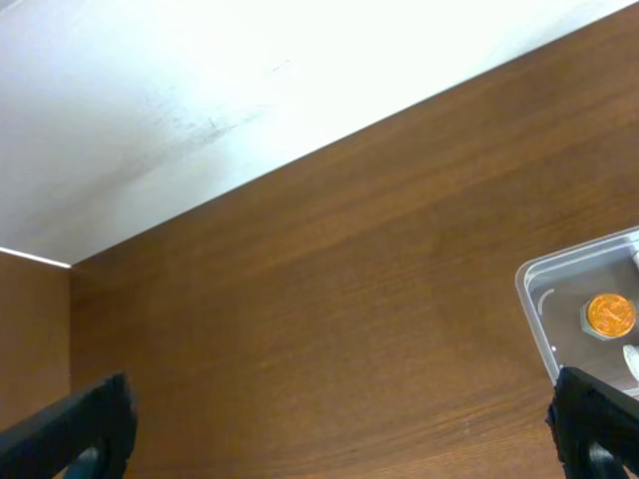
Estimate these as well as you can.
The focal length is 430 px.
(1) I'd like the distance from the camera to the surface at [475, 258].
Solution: It's about 50.5 centimeters away.
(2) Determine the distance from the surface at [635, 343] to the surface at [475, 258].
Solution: It comes to 18.1 centimeters.
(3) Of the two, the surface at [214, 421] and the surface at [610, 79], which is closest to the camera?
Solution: Looks like the surface at [610, 79].
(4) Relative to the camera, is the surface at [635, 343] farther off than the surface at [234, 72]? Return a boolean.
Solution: false
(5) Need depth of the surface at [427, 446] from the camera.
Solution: Maybe 46.4 centimeters.
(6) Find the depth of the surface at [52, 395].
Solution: About 68.2 centimeters.
